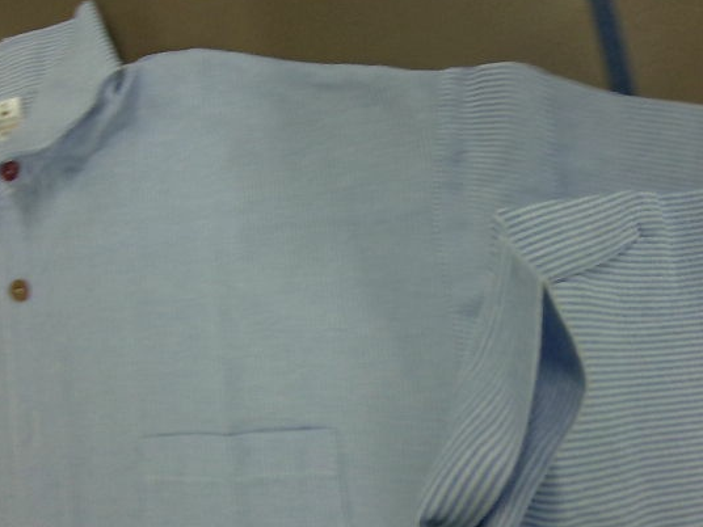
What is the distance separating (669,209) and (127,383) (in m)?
0.280

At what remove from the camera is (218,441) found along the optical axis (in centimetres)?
31.1

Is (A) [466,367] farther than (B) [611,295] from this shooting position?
No

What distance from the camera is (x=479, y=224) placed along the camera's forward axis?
0.275 meters

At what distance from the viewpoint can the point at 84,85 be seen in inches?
13.04

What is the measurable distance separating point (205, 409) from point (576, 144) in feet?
0.730

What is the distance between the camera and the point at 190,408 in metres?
0.318

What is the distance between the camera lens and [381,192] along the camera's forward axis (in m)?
0.289

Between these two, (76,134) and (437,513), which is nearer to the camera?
(437,513)

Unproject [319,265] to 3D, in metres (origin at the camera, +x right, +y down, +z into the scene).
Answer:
(-0.016, 0.001, 0.298)

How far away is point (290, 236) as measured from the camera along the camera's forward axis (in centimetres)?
30.4

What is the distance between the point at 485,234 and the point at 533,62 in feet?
0.267

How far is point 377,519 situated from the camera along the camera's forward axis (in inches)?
11.01

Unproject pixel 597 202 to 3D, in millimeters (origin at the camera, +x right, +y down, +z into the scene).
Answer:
(99, -25, 241)

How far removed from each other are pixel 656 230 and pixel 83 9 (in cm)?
31.5

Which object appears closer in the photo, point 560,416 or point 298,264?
point 560,416

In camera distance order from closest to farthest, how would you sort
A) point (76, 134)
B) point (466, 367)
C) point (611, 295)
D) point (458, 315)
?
point (466, 367) < point (611, 295) < point (458, 315) < point (76, 134)

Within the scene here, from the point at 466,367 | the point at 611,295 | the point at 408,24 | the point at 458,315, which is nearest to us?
the point at 466,367

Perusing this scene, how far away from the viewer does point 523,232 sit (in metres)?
0.234

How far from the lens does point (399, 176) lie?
28.6cm

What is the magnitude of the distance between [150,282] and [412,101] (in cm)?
16.9

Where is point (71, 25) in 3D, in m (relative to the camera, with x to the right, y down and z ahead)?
(-0.163, -0.139, 0.356)

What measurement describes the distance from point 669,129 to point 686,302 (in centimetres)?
7.4
